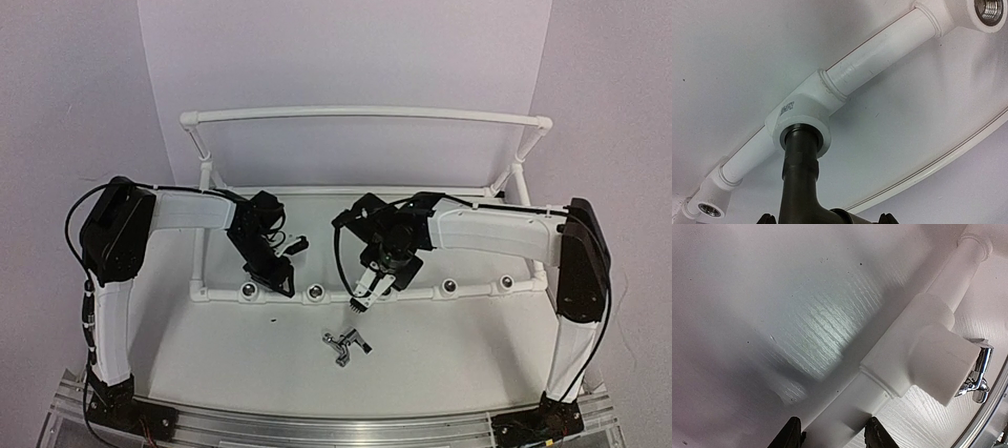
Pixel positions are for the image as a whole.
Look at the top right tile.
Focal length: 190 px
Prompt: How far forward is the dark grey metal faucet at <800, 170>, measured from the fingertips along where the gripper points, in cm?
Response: around 1.3 cm

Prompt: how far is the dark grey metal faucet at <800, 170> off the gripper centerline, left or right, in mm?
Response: left by 18 mm

